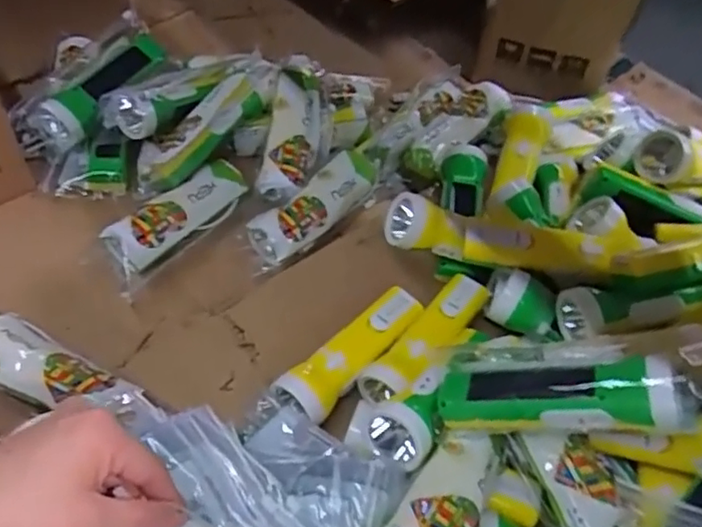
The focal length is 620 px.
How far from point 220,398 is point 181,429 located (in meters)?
0.129

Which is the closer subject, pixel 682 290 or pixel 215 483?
pixel 215 483

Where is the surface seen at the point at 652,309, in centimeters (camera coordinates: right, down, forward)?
(24.2, 3.7, 49.9)

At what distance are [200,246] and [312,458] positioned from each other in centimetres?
27.3

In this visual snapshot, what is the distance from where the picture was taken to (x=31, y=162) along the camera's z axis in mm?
707

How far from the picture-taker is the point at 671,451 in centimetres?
42.8

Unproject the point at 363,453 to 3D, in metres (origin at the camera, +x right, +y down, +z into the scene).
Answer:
(0.009, 0.139, 0.456)

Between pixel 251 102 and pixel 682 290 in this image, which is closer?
pixel 682 290

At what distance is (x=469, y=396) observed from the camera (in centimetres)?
46.6

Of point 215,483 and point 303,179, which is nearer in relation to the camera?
point 215,483

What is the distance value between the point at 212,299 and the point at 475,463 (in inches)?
12.70

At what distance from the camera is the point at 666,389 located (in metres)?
0.394

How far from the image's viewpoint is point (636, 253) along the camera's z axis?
20.01 inches

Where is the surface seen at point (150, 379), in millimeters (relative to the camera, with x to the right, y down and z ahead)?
(-181, 104, 561)

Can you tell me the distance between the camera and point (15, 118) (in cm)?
66.9

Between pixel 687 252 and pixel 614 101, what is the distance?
1.107 ft

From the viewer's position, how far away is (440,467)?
0.449 meters

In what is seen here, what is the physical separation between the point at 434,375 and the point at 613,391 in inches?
5.74

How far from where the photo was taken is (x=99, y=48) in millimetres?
731

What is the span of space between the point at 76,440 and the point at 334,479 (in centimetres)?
21.4

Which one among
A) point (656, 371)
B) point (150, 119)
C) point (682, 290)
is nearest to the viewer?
point (656, 371)

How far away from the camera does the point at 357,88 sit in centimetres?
78.9

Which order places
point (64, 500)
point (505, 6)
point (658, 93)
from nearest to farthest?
point (64, 500)
point (505, 6)
point (658, 93)
